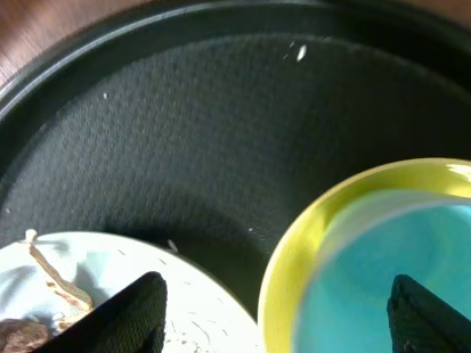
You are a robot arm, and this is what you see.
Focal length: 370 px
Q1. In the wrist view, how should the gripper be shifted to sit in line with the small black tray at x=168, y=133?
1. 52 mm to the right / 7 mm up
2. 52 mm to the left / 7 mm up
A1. 2. 52 mm to the left / 7 mm up

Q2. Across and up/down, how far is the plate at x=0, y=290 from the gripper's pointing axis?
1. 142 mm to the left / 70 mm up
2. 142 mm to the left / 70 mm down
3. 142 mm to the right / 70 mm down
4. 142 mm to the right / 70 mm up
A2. 2. 142 mm to the left / 70 mm down

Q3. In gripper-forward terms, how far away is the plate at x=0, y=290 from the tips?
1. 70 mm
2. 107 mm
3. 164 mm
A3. 1. 70 mm

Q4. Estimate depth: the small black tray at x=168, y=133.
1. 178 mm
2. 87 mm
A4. 1. 178 mm

